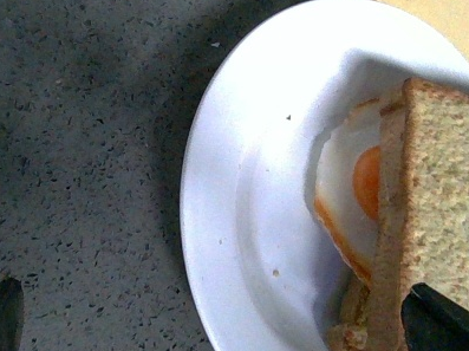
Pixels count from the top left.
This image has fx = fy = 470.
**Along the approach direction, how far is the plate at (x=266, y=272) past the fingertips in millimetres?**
~90 mm

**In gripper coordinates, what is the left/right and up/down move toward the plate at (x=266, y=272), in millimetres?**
right 36 mm, down 67 mm

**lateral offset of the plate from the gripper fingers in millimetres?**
right 36 mm

